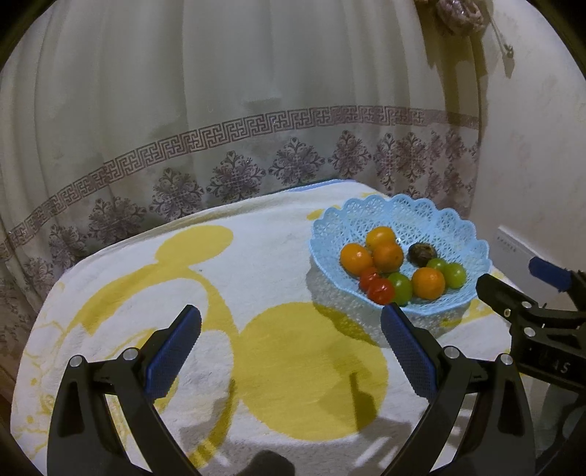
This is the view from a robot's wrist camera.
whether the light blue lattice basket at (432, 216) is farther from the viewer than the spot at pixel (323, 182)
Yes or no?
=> no
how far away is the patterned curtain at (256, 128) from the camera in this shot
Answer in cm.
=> approximately 46.9 centimetres
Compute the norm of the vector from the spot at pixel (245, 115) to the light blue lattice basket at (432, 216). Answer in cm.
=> approximately 42.4 centimetres
